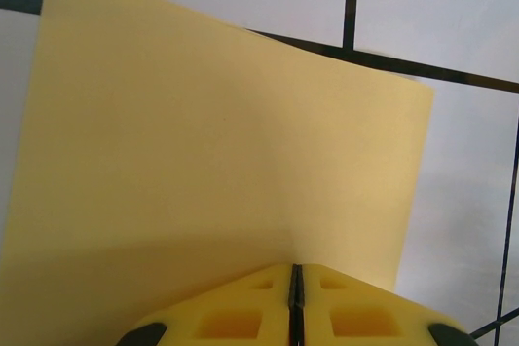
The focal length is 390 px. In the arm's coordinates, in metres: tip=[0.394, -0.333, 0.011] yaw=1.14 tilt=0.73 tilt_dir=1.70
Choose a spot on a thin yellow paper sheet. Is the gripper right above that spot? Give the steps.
Thin yellow paper sheet: at (197, 152)
Spot straight below the gripper: (292, 278)
Gap right in the picture ≈ -0.024 m
Gap up in the picture ≈ 0.033 m
Picture right, in the arm's axes = (cos(yaw), sin(yaw)) = (cos(1.14), sin(1.14)) = (0.418, 0.909)
Picture up, in the arm's axes = (-sin(yaw), cos(yaw)) = (-0.909, 0.418)
Move = gap right × picture right + gap up × picture up = -0.024 × (0.418, 0.909) + 0.033 × (-0.909, 0.418) = (-0.040, -0.008) m
New position = tip + move = (0.394, -0.333) + (-0.040, -0.008) = (0.354, -0.341) m
Distance to move = √((-0.040)² + (-0.008)²) = 0.041 m
Lined up (within 0.02 m)? 0.041 ≥ 0.02, so no
